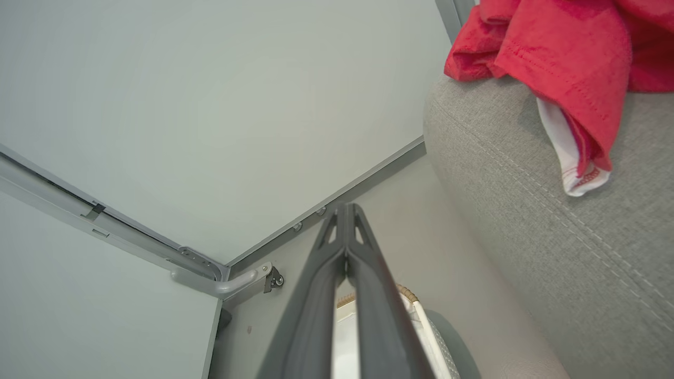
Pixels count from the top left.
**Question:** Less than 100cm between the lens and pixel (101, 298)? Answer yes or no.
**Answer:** Yes.

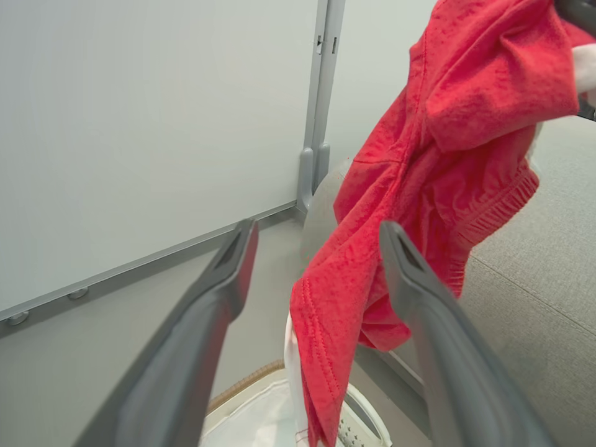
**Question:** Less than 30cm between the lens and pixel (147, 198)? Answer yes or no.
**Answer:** No.

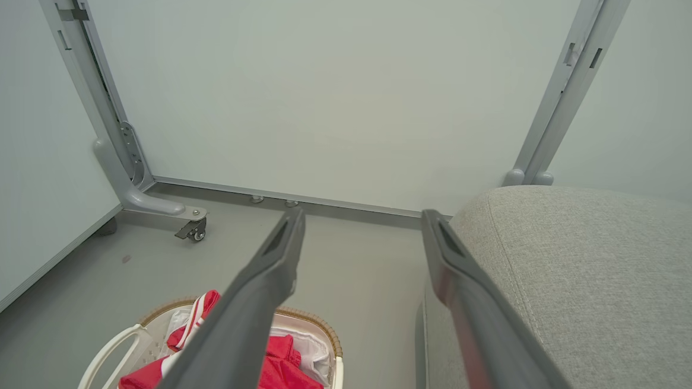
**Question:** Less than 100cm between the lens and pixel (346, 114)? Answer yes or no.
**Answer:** Yes.

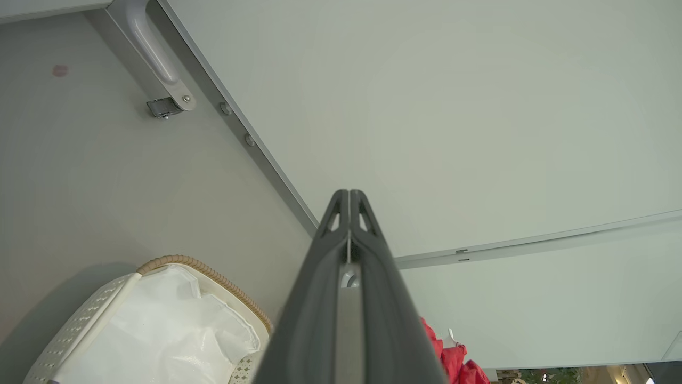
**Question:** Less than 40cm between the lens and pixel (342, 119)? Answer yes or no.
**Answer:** No.

